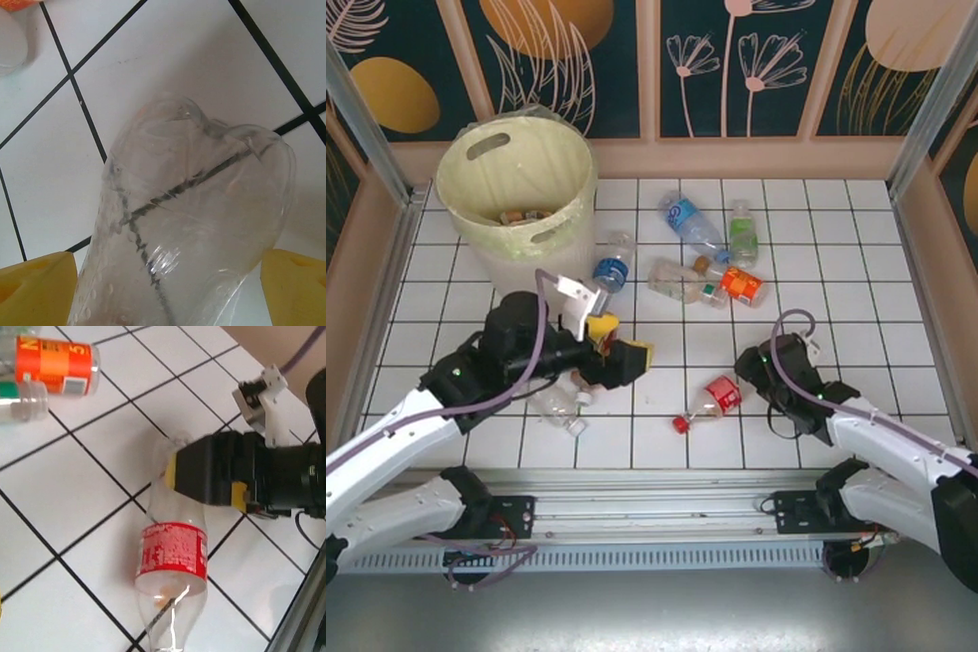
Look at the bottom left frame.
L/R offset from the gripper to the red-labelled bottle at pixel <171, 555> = 1.5 centimeters to the left
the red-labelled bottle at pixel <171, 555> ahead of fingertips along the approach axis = 18.6 centimeters
